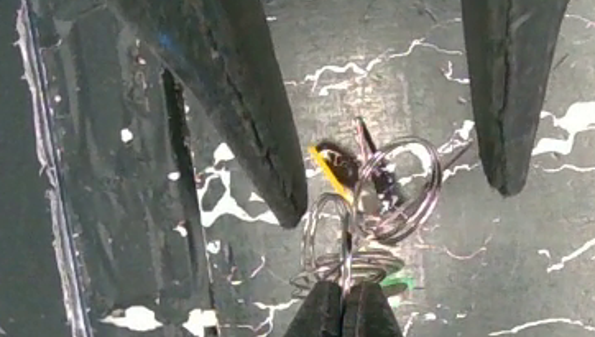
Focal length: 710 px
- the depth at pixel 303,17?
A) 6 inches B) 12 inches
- B) 12 inches
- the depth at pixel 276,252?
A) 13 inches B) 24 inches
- A) 13 inches
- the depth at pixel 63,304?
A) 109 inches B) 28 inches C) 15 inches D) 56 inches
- C) 15 inches
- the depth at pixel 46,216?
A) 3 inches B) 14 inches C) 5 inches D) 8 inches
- B) 14 inches
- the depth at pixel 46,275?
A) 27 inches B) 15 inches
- B) 15 inches
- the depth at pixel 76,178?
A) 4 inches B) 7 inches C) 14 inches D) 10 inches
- C) 14 inches
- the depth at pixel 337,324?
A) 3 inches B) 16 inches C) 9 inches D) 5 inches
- D) 5 inches
